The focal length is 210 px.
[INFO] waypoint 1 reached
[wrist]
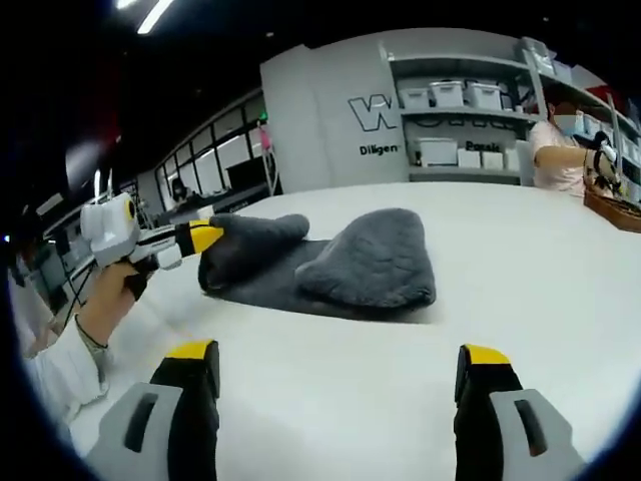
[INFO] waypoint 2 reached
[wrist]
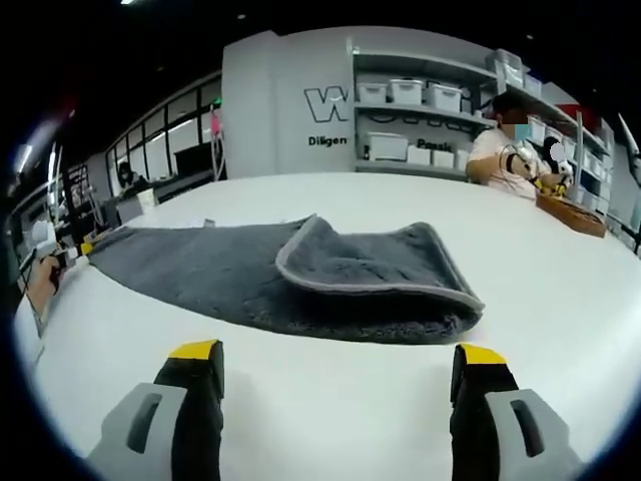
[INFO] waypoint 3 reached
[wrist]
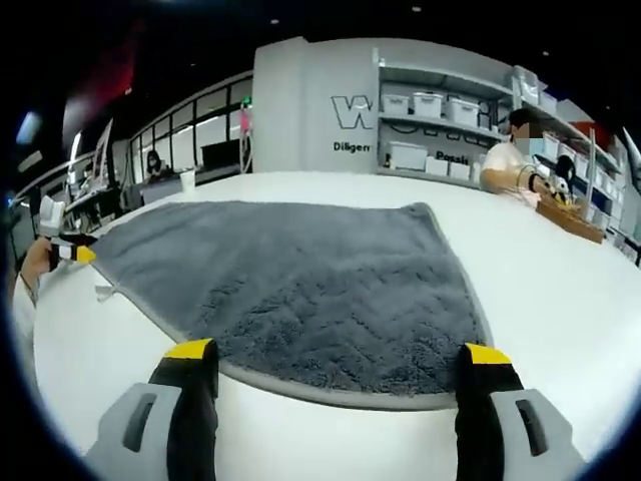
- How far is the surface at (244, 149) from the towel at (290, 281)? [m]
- 2.87 m
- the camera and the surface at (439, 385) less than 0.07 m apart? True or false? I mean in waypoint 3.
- false
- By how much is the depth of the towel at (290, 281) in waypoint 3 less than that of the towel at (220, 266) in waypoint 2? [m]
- 0.05 m
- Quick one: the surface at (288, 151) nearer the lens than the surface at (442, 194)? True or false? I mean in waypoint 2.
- false
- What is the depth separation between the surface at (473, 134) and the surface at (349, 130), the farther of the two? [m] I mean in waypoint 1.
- 0.54 m
